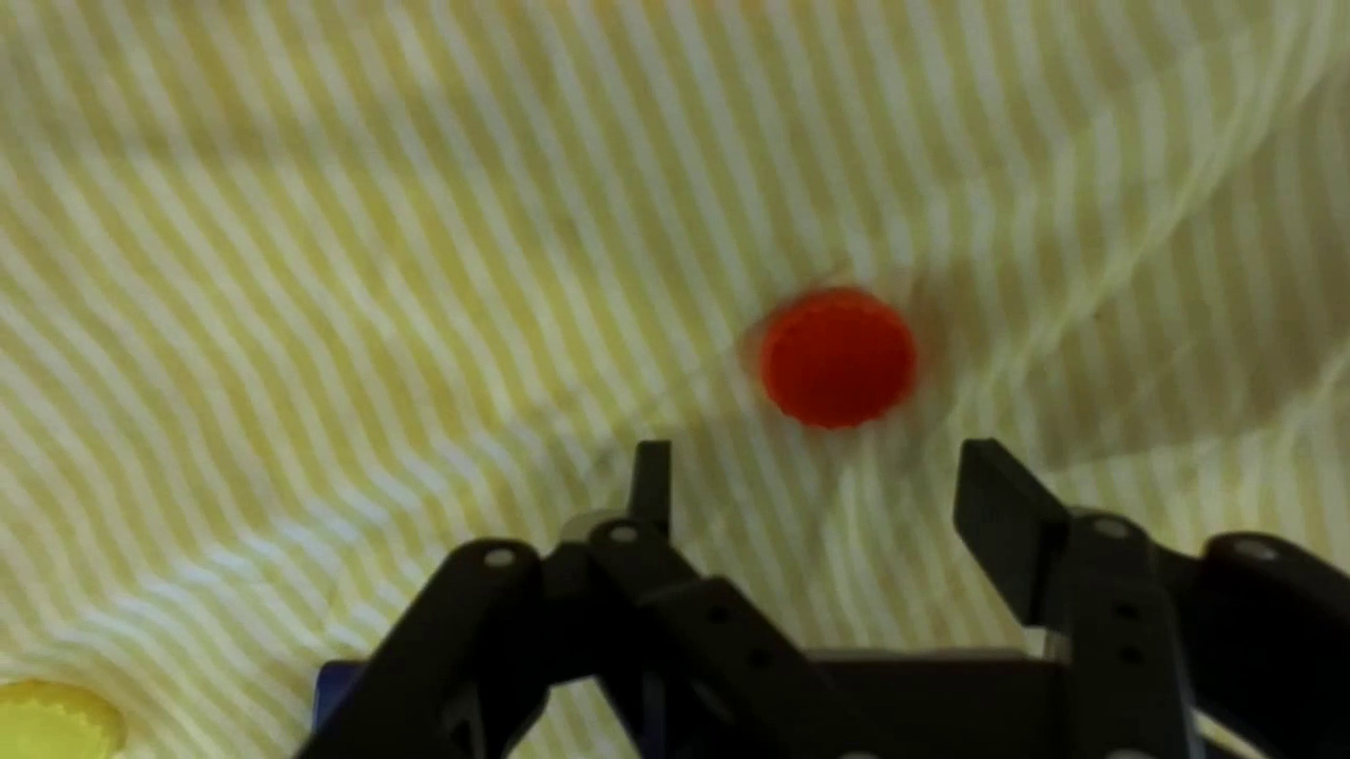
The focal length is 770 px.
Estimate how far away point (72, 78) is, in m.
0.145
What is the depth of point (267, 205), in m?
0.153
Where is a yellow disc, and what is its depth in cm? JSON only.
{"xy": [52, 721], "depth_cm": 18.4}
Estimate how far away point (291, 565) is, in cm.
18.0
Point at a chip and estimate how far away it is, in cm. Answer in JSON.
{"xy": [837, 359], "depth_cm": 15.8}
